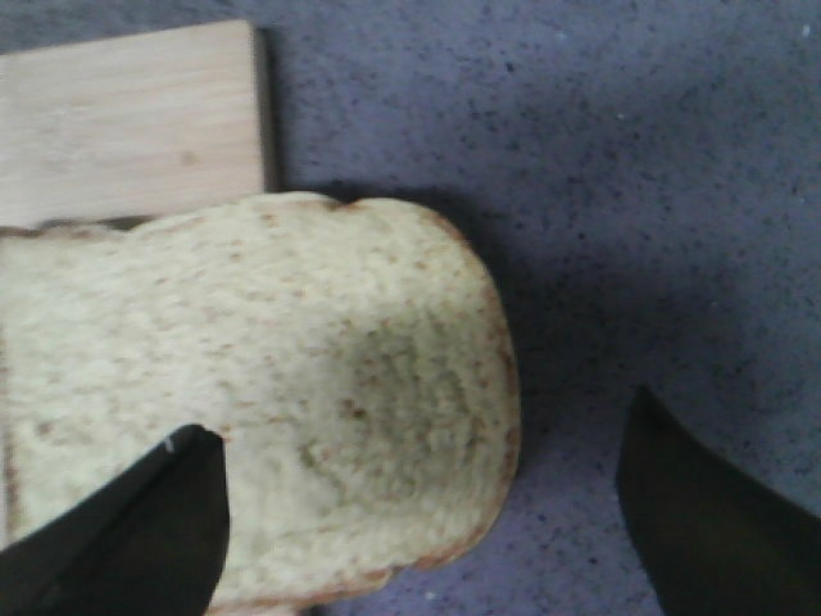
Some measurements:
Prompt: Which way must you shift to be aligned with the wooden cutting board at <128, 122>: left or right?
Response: left

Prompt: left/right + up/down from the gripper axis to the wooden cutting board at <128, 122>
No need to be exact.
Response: left by 9 cm, then up by 5 cm

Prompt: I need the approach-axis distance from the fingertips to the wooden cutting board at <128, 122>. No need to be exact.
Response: about 11 cm

